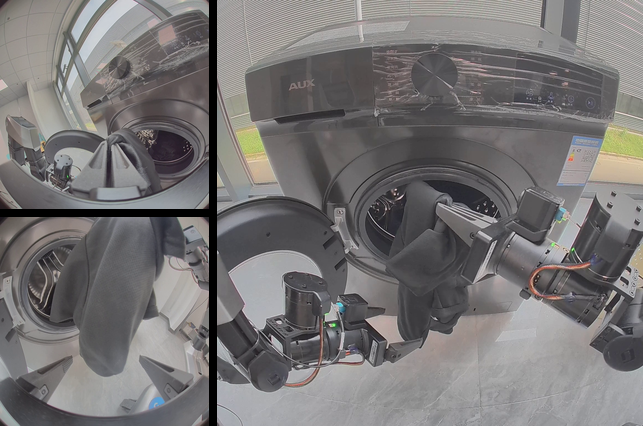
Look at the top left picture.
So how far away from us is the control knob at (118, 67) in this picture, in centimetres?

About 15.8 cm.

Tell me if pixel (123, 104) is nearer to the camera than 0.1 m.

No.

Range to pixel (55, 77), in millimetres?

About 3024 mm.

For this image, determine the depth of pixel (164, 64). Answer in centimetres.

About 9.5 cm.

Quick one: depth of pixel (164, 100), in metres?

About 0.125 m.

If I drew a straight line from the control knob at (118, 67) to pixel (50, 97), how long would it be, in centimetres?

About 420.6 cm.

